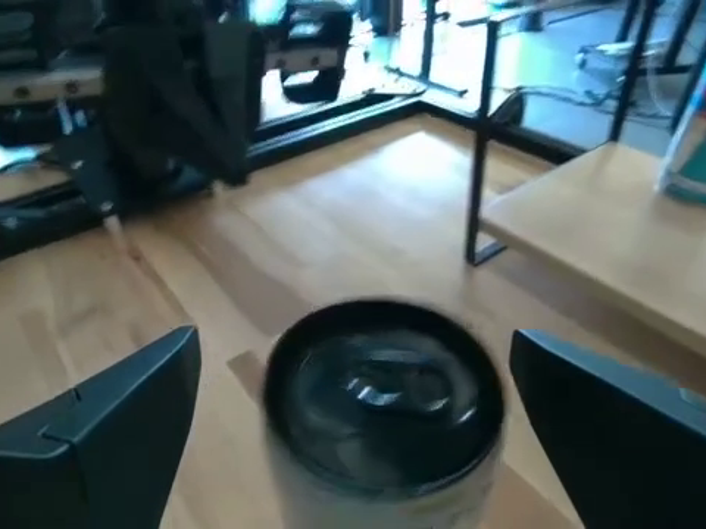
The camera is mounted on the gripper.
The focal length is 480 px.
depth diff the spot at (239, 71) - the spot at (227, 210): -244 millimetres
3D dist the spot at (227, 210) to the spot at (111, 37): 267 millimetres
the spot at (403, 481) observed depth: 90 millimetres
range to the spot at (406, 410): 99 millimetres
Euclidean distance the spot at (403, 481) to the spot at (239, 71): 183 millimetres
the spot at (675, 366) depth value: 310 millimetres
